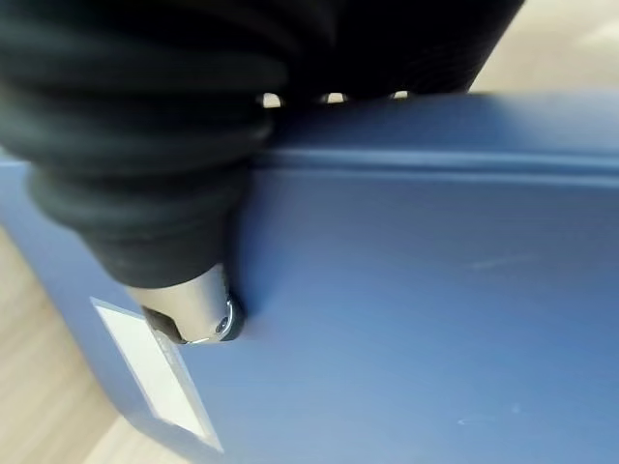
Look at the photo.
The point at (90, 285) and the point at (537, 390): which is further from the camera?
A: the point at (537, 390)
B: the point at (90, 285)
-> B
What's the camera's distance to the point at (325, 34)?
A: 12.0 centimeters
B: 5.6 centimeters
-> B
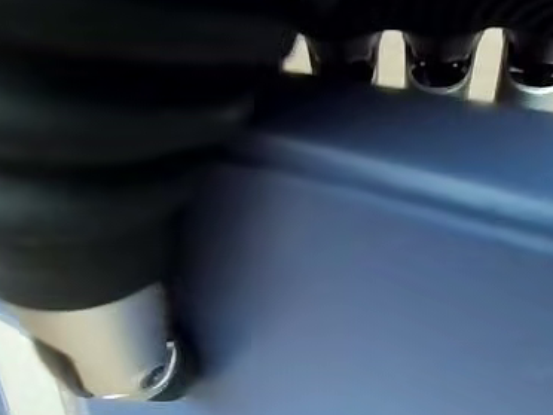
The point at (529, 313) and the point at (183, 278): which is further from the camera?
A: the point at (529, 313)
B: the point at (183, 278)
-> B
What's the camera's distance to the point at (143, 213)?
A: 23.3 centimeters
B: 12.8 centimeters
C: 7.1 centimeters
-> C
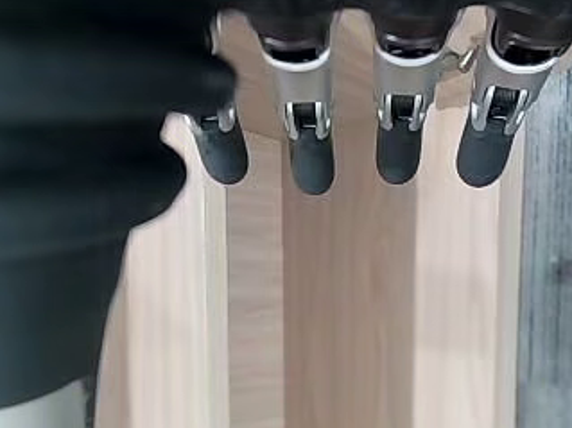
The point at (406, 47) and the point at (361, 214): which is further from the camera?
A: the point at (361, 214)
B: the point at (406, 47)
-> A
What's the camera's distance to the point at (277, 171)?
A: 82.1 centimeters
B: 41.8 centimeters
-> A
